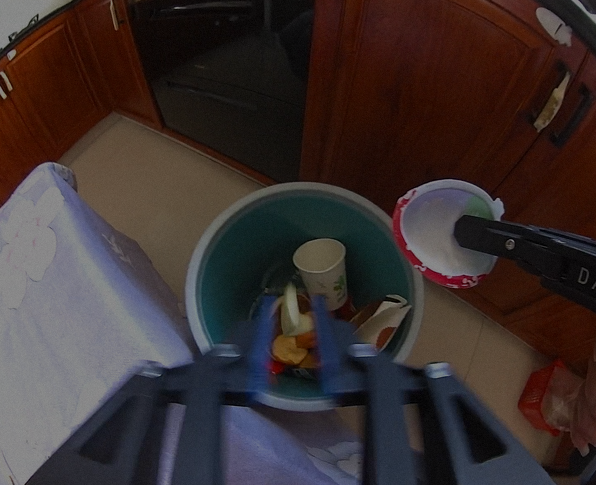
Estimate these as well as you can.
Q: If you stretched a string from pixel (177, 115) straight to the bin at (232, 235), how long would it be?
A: 683 millimeters
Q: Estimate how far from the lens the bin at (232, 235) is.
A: 275 millimeters
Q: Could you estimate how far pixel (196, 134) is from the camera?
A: 736 millimeters
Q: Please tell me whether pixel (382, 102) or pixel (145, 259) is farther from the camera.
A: pixel (145, 259)
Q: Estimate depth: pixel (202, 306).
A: 228 millimeters
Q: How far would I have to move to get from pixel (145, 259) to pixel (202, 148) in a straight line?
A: 491 millimeters
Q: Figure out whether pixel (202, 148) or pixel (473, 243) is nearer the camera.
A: pixel (473, 243)
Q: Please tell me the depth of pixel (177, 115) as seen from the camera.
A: 704 millimeters
